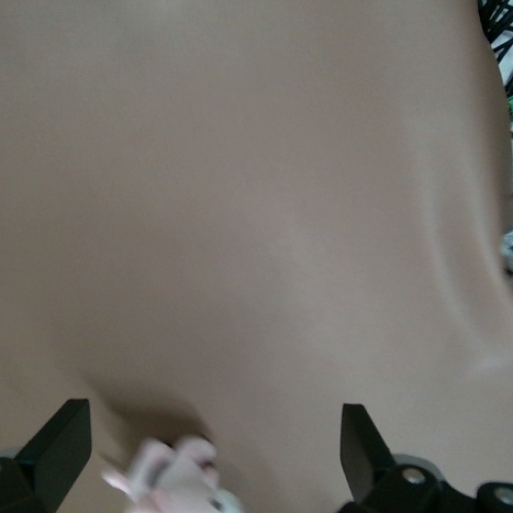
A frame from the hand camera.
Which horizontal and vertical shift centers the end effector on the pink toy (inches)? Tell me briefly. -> I'd say 3.1 in to the left and 8.9 in down.
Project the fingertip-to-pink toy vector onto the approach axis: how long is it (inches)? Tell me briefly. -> 12.7 in forward.
